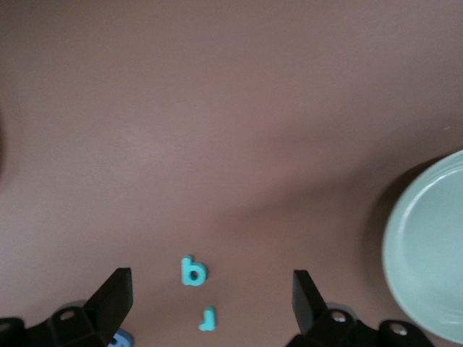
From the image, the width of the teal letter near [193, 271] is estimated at 1 inch.
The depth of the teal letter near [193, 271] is 12 inches.
